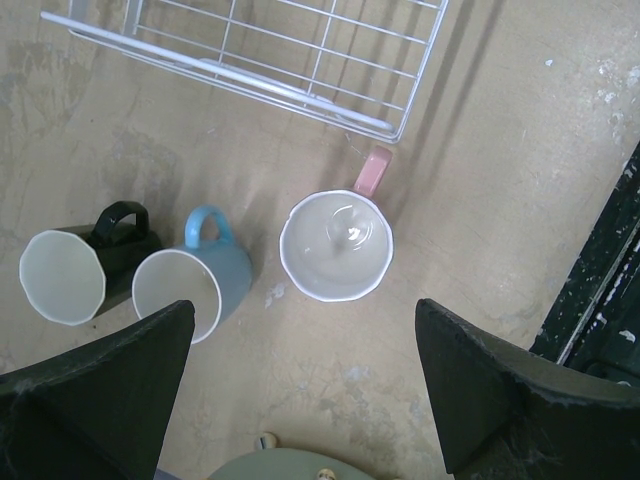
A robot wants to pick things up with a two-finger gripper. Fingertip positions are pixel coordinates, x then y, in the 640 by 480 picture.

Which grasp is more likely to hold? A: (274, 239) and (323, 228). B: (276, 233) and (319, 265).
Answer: A

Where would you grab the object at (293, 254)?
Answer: [[292, 200], [403, 223]]

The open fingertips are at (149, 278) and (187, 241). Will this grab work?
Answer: No

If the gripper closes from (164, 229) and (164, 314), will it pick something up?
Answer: Yes

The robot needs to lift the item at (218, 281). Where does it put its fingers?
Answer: [[169, 240], [241, 311]]

